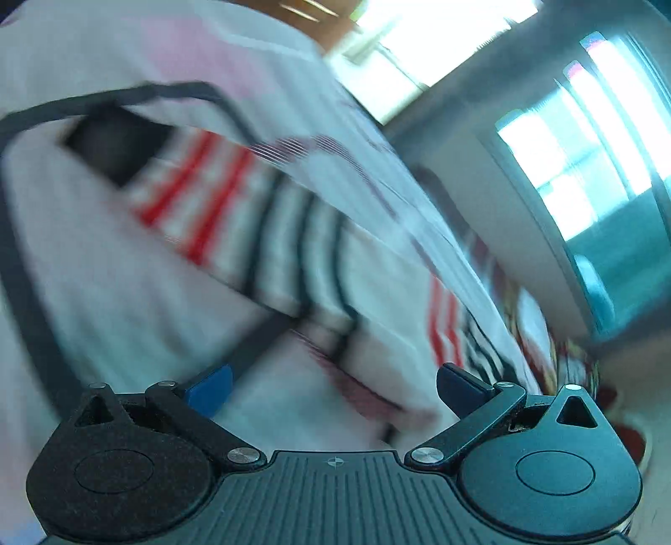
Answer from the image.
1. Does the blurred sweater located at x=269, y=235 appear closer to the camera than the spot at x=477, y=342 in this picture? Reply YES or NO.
YES.
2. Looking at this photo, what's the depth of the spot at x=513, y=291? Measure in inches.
About 65.2 inches.
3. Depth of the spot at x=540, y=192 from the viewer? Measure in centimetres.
The depth is 158.9 centimetres.
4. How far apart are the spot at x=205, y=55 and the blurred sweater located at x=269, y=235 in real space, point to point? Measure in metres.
It comes to 0.219 metres.
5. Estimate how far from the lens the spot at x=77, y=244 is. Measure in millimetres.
Close to 121 millimetres.
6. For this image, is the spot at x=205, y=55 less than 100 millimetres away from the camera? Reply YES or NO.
NO.
